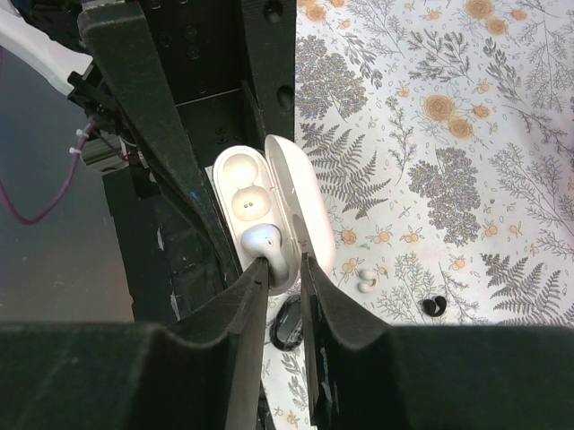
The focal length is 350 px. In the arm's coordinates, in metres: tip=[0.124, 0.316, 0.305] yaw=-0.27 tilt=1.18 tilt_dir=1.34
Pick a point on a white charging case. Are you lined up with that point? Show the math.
White charging case: at (285, 176)
Where the gripper would land if it went straight down: (284, 265)
Gap right in the picture ≈ 0.002 m
Gap up in the picture ≈ 0.032 m
Picture right, in the arm's axes = (cos(yaw), sin(yaw)) = (cos(-0.27), sin(-0.27)) = (0.964, -0.267)
Picture up, in the arm's axes = (-sin(yaw), cos(yaw)) = (0.267, 0.964)
Move = gap right · picture right + gap up · picture up = 0.002 · (0.964, -0.267) + 0.032 · (0.267, 0.964) = (0.010, 0.030) m
Target = tip + move = (0.124, 0.316) + (0.010, 0.030) = (0.134, 0.346) m
Distance to move = √(0.010² + 0.030²) = 0.032 m
Lined up (within 0.02 m)? 0.032 ≥ 0.02, so no
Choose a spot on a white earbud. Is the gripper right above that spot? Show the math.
White earbud: at (368, 275)
Where the gripper would land if it went straight down: (284, 265)
Gap right in the picture ≈ 0.071 m
Gap up in the picture ≈ 0.036 m, ignoring height (the point only appears below the landing spot because of the viewpoint)
Picture right, in the arm's axes = (cos(yaw), sin(yaw)) = (cos(-0.27), sin(-0.27)) = (0.964, -0.267)
Picture up, in the arm's axes = (-sin(yaw), cos(yaw)) = (0.267, 0.964)
Move = gap right · picture right + gap up · picture up = 0.071 · (0.964, -0.267) + 0.036 · (0.267, 0.964) = (0.078, 0.016) m
Target = tip + move = (0.124, 0.316) + (0.078, 0.016) = (0.202, 0.332) m
Distance to move = √(0.078² + 0.016²) = 0.080 m
Lined up (within 0.02 m)? 0.080 ≥ 0.02, so no
